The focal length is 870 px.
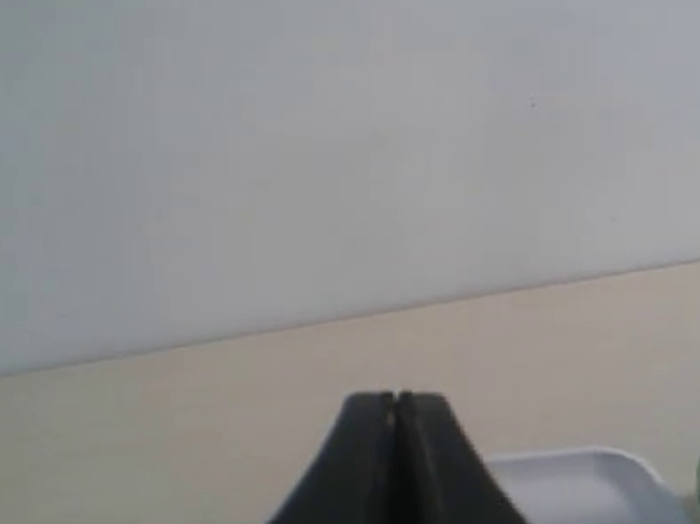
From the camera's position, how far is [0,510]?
1.705 ft

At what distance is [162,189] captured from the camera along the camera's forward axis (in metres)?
0.651

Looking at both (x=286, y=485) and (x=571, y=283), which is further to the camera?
(x=571, y=283)

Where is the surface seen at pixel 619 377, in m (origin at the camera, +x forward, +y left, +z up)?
(0.623, -0.193, -0.083)

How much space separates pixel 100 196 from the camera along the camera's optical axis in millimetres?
640

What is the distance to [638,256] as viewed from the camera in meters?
0.797

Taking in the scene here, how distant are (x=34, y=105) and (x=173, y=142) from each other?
0.309 ft

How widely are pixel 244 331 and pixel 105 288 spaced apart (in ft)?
0.374

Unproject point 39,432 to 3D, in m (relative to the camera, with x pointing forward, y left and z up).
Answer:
(0.596, 0.203, -0.112)

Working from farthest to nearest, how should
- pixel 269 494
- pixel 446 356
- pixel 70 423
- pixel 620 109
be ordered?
pixel 620 109 → pixel 446 356 → pixel 70 423 → pixel 269 494

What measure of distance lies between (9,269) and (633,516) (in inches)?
17.77

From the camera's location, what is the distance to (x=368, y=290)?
73.4 cm

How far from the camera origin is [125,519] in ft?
1.663

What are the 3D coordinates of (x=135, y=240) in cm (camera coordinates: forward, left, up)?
(66.1, 15.9, 1.6)

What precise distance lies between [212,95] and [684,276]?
0.455m

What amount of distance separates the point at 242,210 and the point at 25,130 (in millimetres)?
161

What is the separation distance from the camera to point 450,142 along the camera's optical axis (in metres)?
0.698

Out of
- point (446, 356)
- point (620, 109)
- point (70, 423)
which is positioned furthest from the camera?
point (620, 109)

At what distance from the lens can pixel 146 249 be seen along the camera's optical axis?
0.667 meters

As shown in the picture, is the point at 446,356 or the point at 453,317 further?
the point at 453,317

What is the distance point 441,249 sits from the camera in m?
0.737

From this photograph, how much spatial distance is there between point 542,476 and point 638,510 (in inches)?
2.22

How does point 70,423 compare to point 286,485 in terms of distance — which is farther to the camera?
point 70,423
